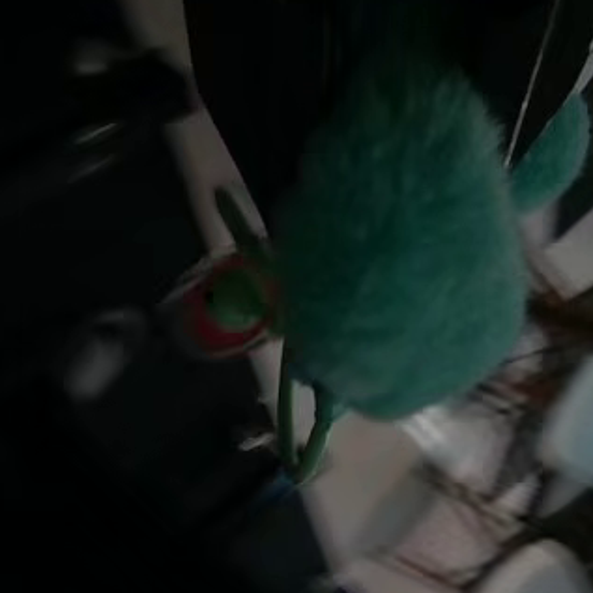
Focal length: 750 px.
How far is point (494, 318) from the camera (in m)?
0.074
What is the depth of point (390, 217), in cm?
7.0
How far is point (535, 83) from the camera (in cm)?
6.7
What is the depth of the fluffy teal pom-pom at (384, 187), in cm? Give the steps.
Real size ≈ 3.3 cm
Edge pixels: (363, 66), (423, 407)
Size in the image = √((423 − 363)² + (407 − 66)²) = 346 px
Distance = focal length × real size / size in the image = 750 × 3.3 / 346 = 7.2 cm
